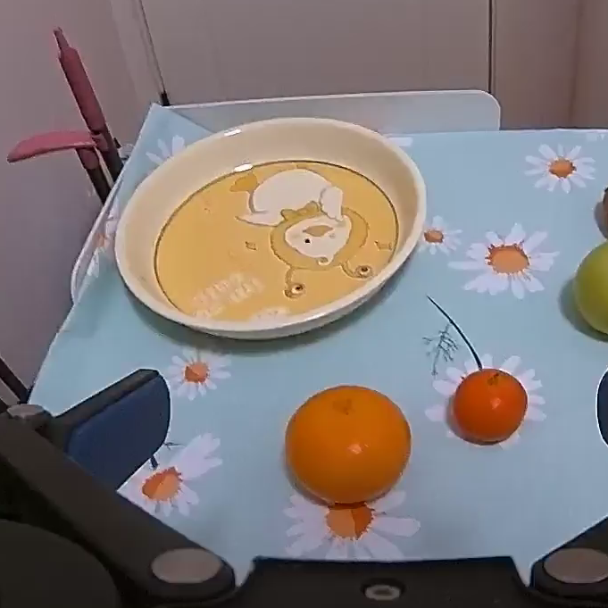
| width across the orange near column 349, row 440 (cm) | 6 |
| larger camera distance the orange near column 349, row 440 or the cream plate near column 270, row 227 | cream plate |
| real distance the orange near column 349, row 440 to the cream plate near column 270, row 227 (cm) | 20 |
